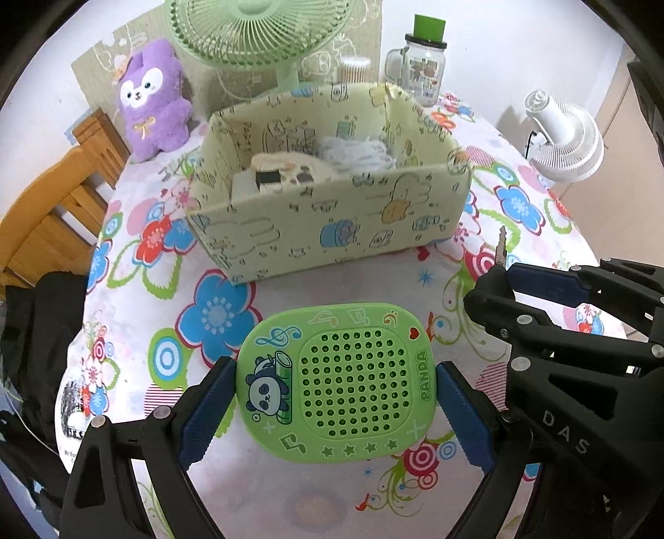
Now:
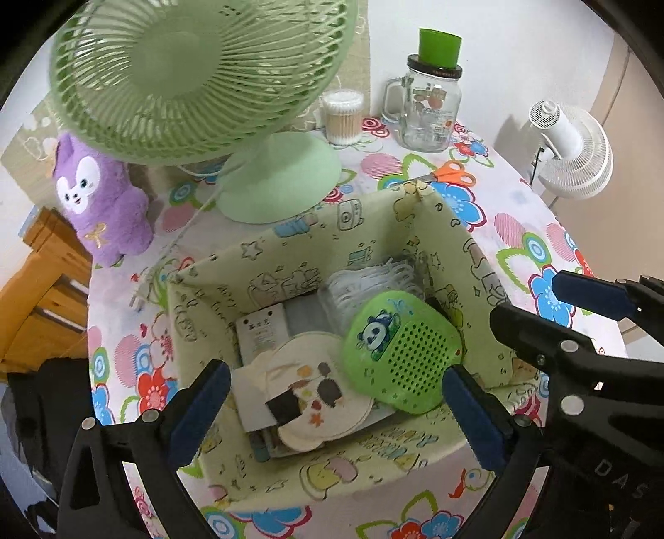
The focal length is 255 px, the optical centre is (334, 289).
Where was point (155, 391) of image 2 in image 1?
[158, 231]
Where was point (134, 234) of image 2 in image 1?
[175, 131]
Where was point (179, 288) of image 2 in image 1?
[219, 118]
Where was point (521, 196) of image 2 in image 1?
[496, 142]
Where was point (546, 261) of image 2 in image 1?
[514, 182]
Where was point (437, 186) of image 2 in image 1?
hidden
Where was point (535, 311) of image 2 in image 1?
[500, 208]
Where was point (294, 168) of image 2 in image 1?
hidden
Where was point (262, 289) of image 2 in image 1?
[273, 134]
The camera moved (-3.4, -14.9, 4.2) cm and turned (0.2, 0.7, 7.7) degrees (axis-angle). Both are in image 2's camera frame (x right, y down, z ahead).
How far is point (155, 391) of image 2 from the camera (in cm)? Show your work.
Same point in image 1: (158, 231)
Lens distortion: too large to triangulate
Depth by eye ≈ 20.6 cm
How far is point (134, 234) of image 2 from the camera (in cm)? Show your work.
Same point in image 1: (175, 131)
Lens distortion: too large to triangulate
Depth by eye ≈ 25.6 cm
